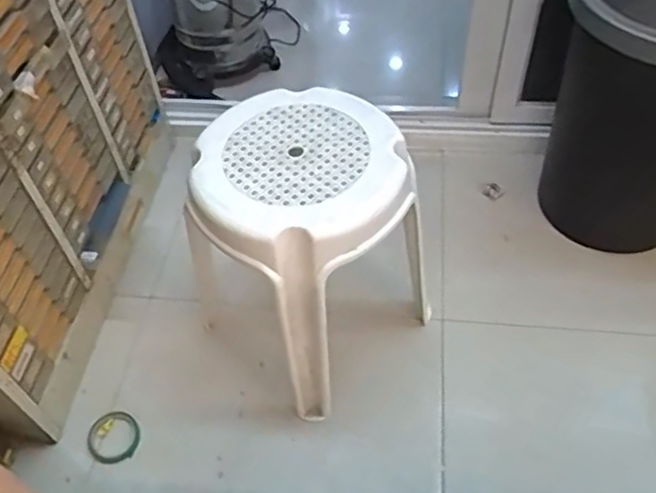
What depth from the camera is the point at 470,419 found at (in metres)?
1.241

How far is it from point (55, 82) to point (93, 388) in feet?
1.824

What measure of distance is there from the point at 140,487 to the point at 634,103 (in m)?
1.092

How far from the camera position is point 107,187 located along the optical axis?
1.206 meters

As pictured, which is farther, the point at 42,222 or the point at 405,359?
the point at 405,359

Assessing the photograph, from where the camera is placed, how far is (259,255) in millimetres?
812

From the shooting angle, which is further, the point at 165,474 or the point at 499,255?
the point at 499,255

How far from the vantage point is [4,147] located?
2.858 feet

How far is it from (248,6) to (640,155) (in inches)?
40.46

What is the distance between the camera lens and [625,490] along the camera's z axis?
1.203 m

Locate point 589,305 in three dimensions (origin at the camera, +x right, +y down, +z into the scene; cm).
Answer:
(50.5, 11.4, 120.1)

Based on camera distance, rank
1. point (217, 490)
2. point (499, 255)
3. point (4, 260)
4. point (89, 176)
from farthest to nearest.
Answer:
point (499, 255) → point (89, 176) → point (217, 490) → point (4, 260)

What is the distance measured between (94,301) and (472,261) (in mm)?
760

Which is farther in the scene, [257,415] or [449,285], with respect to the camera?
[449,285]

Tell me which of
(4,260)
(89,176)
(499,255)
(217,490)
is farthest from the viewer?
(499,255)

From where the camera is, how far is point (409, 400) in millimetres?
1085

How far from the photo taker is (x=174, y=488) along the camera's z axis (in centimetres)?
102.1

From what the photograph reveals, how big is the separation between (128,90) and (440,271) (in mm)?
748

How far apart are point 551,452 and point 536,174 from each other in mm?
628

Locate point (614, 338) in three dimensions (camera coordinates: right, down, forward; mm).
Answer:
(544, 175, 1182)

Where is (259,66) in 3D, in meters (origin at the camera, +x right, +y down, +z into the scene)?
(-0.204, -0.538, 1.831)

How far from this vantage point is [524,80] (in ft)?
4.568

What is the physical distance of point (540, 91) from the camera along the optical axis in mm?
1362
